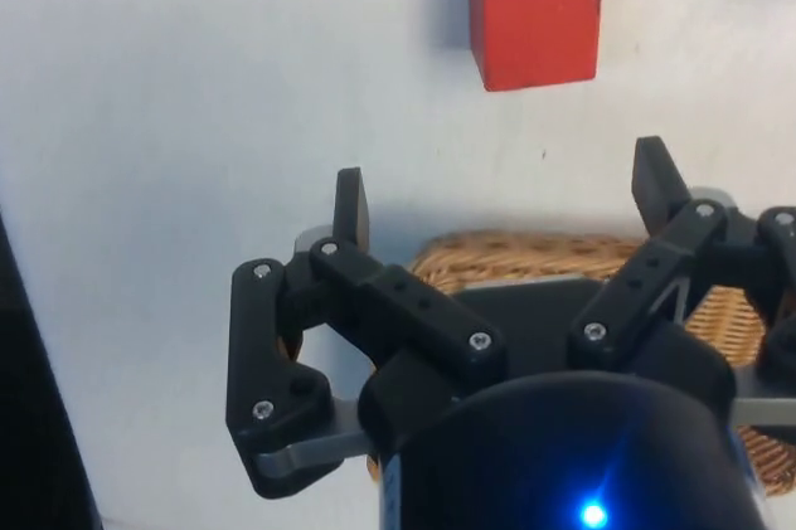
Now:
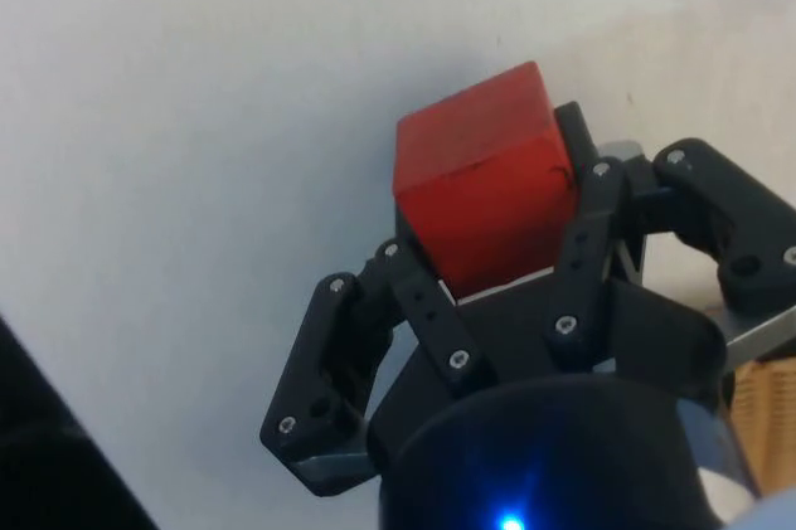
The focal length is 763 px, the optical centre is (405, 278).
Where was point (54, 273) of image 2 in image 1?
[53, 78]
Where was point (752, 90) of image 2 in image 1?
[721, 67]
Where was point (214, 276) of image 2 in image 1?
[224, 119]
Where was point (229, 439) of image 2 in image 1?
[173, 286]
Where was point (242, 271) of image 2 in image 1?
[253, 120]
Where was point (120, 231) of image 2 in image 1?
[145, 51]
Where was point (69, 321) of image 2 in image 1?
[49, 132]
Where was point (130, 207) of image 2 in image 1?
[166, 29]
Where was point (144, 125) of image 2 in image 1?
out of view
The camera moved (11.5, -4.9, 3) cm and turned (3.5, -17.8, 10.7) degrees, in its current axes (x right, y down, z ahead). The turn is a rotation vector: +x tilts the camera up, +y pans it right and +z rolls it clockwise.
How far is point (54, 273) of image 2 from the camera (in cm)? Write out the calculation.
In image 1: (53, 78)
Lens distortion: small
Corrected for the turn = (53, 78) rotated by (-3.5, 17.8, -10.7) degrees = (290, 184)
Shift in x = 290 - 54 = 236 px
Pixels from centre = 290 - 405 = -115 px
Depth = (focal length · move right - pixels from centre · move ahead) / shift = (763 · 11.5 - (-115) · 3) / 236 = (8774.5 - (-345)) / 236 = 9119.5 / 236 = 38.6 cm
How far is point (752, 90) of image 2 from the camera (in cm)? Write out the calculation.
In image 1: (721, 67)
Lens distortion: small
Corrected for the turn = (721, 67) rotated by (-3.5, 17.8, -10.7) degrees = (986, -9)
Shift in x = 986 - 752 = 234 px
Pixels from centre = 986 - 405 = 581 px
Depth = (focal length · move right - pixels from centre · move ahead) / shift = (763 · 11.5 - 581 · 3) / 234 = (8774.5 - 1743) / 234 = 7031.5 / 234 = 30.0 cm
